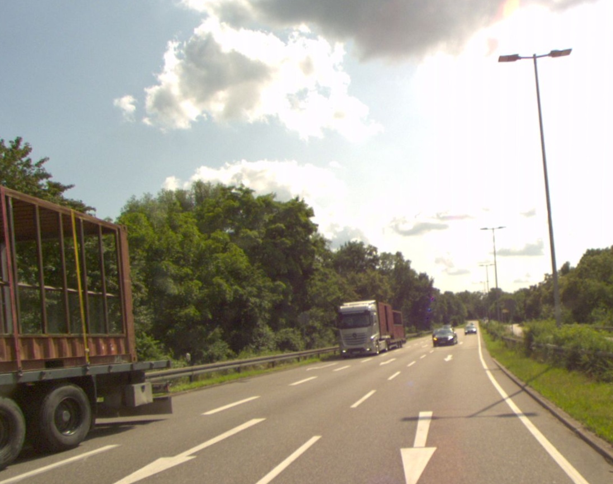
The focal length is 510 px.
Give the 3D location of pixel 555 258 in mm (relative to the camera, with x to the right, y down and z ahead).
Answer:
(8088, 401, 15352)

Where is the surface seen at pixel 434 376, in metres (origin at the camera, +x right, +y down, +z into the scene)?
(4.45, 4.59, 16.68)

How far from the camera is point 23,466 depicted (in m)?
8.25

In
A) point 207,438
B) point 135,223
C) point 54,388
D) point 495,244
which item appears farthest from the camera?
point 495,244

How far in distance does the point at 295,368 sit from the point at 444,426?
792 inches

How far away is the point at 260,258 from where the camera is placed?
43.0m

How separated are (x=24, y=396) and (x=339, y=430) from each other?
4679 millimetres

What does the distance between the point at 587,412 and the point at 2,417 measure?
8422mm

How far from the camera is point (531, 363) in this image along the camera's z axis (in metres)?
16.3

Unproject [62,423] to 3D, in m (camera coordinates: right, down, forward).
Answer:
(-3.64, 2.85, 8.51)

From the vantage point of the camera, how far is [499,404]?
9.78 metres

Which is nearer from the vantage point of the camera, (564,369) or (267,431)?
(267,431)

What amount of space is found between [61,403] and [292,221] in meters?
39.3

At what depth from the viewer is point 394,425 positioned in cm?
844

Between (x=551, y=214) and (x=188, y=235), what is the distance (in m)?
22.7

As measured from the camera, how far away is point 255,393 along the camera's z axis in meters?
16.4

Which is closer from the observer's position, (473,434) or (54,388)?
(473,434)

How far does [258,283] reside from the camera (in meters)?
35.8

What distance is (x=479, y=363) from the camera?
20428mm

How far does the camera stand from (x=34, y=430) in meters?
8.03

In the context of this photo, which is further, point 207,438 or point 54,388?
point 207,438

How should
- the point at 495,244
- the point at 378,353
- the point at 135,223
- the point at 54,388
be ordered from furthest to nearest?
the point at 495,244
the point at 378,353
the point at 135,223
the point at 54,388

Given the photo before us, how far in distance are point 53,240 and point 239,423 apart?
482cm
